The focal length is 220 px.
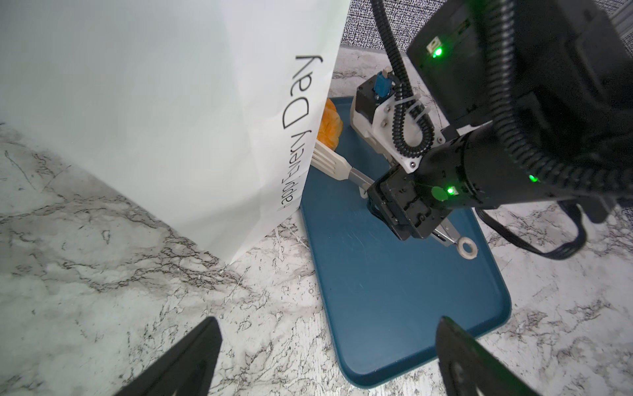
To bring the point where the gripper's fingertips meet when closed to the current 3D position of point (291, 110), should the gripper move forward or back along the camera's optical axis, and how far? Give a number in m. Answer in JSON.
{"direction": "forward", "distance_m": 0.024}

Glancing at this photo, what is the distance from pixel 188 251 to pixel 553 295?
0.543 meters

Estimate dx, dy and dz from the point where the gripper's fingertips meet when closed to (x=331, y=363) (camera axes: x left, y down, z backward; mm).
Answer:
(-7, 125, -164)

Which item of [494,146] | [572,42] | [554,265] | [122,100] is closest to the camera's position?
[122,100]

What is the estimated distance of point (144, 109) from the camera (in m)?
0.065

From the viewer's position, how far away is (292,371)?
0.248 m

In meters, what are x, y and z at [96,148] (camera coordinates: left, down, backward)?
(0.066, -0.015, -0.063)

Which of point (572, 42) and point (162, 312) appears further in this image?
point (162, 312)

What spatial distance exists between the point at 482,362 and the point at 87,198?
38.7 centimetres

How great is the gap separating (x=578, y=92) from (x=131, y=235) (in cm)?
38.4

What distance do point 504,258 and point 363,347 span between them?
26.9 cm

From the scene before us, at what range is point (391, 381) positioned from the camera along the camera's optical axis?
0.871ft

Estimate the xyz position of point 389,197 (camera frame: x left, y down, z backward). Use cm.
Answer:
(-6.2, -0.5, -21.3)

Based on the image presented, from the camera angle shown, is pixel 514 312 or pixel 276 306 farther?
pixel 514 312

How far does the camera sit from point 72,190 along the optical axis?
0.859 ft

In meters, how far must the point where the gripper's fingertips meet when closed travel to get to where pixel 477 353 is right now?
0.055

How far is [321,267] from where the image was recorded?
0.287 m

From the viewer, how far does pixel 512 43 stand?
0.099 metres

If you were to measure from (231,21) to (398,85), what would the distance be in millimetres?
159

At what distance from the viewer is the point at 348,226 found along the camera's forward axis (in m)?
0.311

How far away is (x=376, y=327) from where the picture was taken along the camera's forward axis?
0.277 meters

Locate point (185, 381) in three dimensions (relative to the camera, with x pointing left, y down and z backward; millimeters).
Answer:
(50, 59, -77)

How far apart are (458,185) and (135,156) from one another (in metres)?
0.186

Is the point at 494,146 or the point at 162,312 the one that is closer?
the point at 494,146

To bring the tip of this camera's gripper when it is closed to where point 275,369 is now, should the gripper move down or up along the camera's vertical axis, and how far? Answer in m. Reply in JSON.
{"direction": "down", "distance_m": 0.123}

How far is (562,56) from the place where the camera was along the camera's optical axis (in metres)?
0.095

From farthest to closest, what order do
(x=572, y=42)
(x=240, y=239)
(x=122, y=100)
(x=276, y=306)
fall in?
(x=276, y=306) → (x=240, y=239) → (x=572, y=42) → (x=122, y=100)
